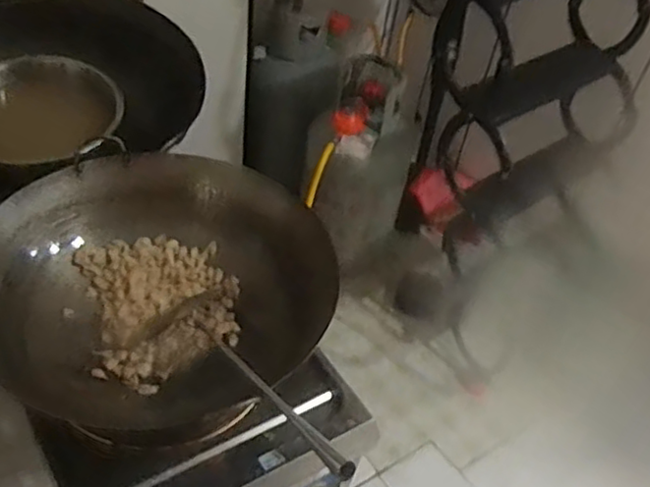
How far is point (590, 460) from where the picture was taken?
1984 millimetres

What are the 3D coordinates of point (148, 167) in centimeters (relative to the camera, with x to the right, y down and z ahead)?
(-34.1, -14.6, 130.6)

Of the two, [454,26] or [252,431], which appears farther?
[454,26]

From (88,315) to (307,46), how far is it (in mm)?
1531

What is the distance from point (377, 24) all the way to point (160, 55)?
1.00m

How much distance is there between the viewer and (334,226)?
2.19 meters

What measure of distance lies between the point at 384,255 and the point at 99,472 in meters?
1.43

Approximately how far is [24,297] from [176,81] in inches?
48.79

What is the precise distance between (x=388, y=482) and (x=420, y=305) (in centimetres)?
70.8

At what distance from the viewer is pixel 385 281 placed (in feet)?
7.71

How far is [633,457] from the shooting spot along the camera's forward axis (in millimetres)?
2005

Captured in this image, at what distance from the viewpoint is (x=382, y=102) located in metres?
2.01

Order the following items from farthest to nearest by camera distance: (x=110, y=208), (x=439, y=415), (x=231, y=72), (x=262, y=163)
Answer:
(x=262, y=163) > (x=231, y=72) > (x=439, y=415) > (x=110, y=208)

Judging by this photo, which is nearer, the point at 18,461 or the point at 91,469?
the point at 91,469

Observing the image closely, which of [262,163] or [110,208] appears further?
[262,163]

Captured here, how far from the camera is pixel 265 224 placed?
4.158ft

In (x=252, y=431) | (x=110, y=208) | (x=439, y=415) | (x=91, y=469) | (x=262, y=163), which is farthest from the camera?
(x=262, y=163)

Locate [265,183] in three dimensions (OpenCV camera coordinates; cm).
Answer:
(-11.3, -11.4, 129.6)

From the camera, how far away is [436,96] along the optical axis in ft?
8.17

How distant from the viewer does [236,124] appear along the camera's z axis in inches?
95.12

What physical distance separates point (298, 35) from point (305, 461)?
170.3cm

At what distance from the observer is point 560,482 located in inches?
75.45

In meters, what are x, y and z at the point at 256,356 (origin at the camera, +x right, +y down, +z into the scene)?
(-0.123, 0.202, 1.184)
